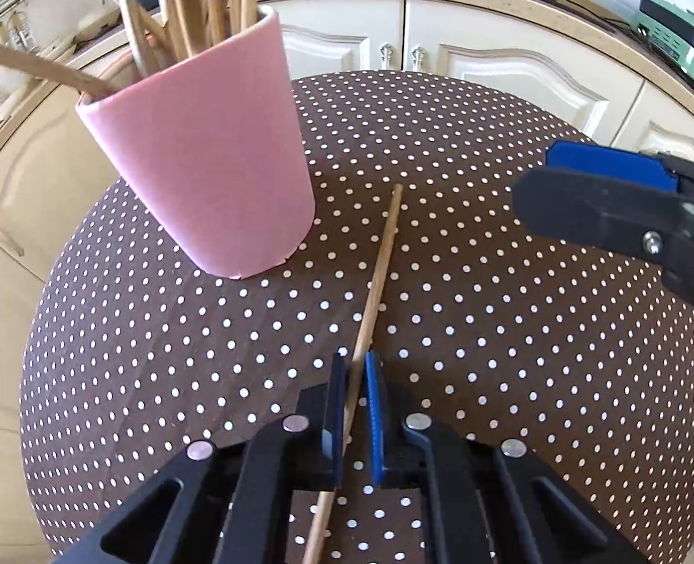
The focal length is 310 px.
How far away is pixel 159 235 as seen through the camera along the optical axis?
17.3 cm

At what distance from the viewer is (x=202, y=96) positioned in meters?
0.073

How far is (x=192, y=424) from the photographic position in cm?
12.2

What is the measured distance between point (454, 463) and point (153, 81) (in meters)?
0.124

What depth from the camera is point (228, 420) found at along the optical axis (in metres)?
0.123

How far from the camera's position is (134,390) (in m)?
0.129

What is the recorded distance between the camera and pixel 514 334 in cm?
13.3

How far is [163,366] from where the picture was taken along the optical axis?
13.5 centimetres

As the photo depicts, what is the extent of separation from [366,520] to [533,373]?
10.1cm

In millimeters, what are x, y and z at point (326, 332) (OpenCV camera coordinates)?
(-9, 23, 140)

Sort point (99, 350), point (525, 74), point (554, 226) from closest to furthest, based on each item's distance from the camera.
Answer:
point (554, 226), point (99, 350), point (525, 74)

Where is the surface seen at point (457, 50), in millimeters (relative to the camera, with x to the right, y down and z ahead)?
(159, -337, 337)

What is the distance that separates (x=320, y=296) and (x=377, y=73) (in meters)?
0.231

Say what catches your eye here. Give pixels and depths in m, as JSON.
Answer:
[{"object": "single wooden chopstick", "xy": [377, 274], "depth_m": 0.149}, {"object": "pink cup", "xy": [209, 159], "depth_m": 0.093}, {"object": "brown polka-dot table", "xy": [500, 329], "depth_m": 0.136}]

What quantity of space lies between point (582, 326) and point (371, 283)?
0.391 ft

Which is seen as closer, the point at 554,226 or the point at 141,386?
the point at 554,226

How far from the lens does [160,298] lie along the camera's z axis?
15.3 cm

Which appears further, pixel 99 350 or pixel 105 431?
pixel 99 350
